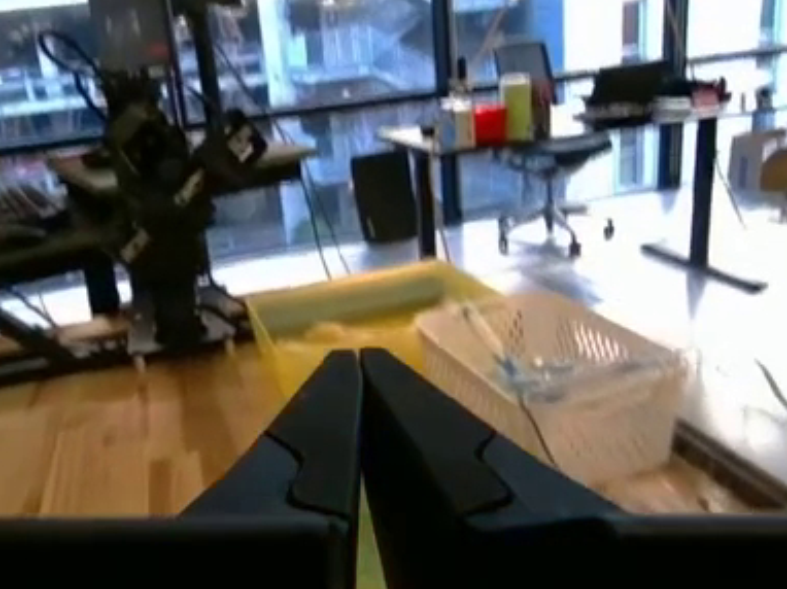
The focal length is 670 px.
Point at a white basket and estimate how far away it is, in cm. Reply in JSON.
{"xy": [604, 412], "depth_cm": 45.5}
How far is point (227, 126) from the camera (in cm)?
63.6
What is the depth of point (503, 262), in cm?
352.5
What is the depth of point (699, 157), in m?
2.98
